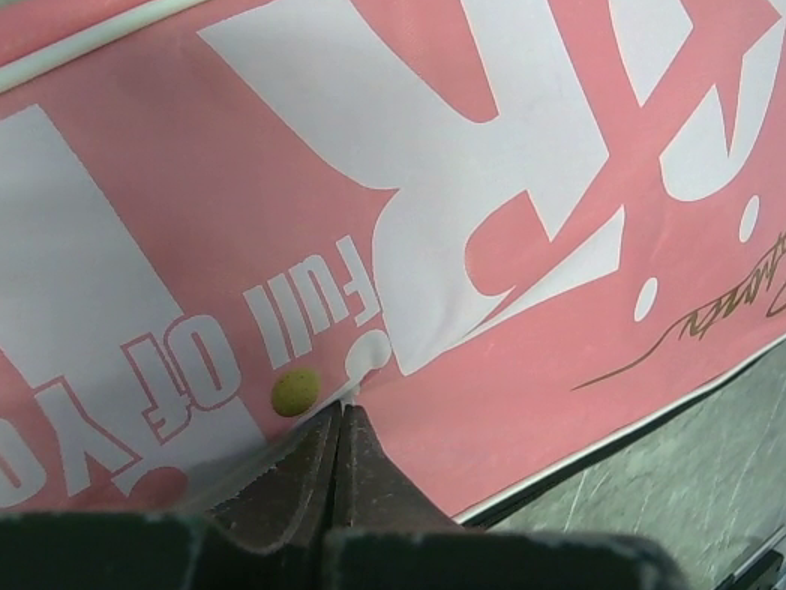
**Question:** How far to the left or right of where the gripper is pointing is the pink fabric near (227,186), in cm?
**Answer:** 2.1 centimeters left

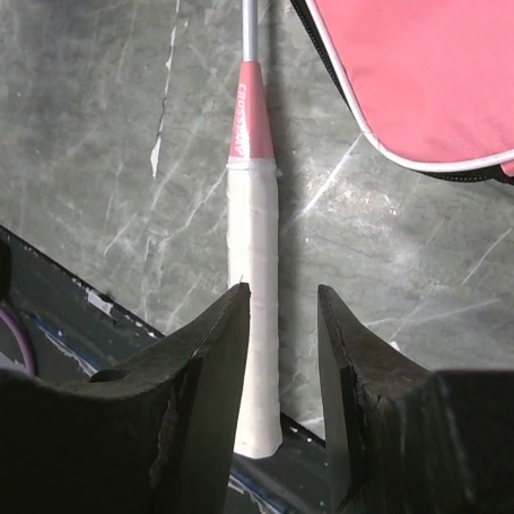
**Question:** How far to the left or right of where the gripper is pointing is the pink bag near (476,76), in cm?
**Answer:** 6.0 centimeters right

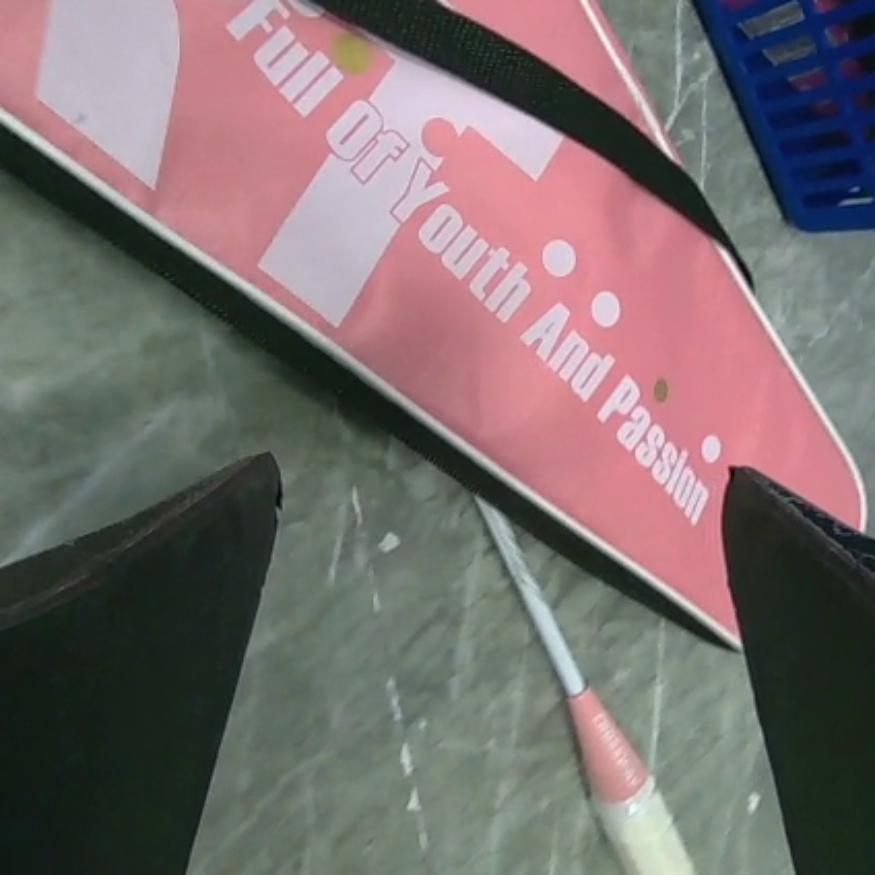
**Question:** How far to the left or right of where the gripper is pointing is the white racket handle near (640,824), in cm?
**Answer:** 4.7 centimeters right

